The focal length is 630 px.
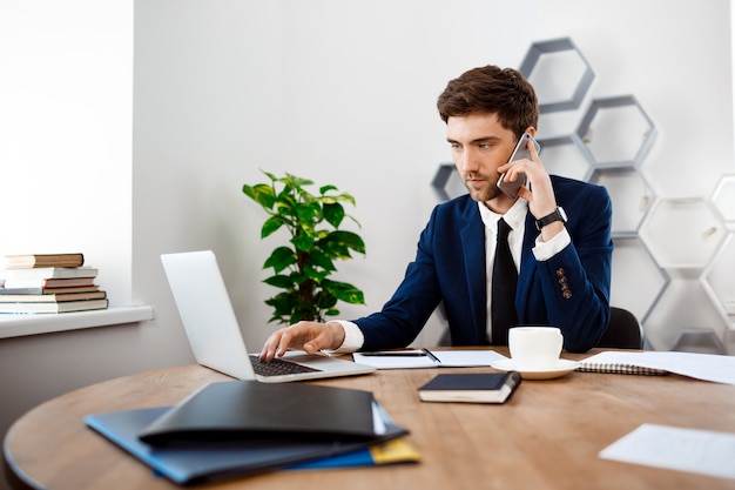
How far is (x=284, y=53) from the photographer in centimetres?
326

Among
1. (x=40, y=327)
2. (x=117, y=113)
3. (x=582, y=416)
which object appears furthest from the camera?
(x=117, y=113)

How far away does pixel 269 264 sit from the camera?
2.53 m

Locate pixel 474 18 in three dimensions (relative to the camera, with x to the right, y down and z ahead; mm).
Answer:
(515, -1086, 3021)

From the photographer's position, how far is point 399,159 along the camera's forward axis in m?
3.12

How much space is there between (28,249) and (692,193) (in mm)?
2603

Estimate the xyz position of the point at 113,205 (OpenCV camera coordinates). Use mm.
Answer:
(-831, -130, 2061)

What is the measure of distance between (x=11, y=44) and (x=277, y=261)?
122cm

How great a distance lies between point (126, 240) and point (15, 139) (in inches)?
23.3

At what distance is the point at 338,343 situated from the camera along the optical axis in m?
1.48

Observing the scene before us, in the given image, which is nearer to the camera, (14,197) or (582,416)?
(582,416)

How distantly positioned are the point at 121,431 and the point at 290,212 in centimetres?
183

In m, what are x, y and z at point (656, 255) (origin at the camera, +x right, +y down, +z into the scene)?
(1.20, 0.04, 2.62)

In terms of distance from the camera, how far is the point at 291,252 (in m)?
2.61

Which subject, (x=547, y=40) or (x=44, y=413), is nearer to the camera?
(x=44, y=413)

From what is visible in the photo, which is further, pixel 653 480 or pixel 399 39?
pixel 399 39

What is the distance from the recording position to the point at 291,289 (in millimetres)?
2740

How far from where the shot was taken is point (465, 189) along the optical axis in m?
3.02

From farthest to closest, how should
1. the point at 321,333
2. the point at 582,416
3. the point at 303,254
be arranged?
the point at 303,254 > the point at 321,333 > the point at 582,416

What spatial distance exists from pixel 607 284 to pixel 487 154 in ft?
1.69

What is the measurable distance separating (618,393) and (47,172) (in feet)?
6.37

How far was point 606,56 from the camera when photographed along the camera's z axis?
9.18 feet

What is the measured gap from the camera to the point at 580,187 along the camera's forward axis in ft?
6.24
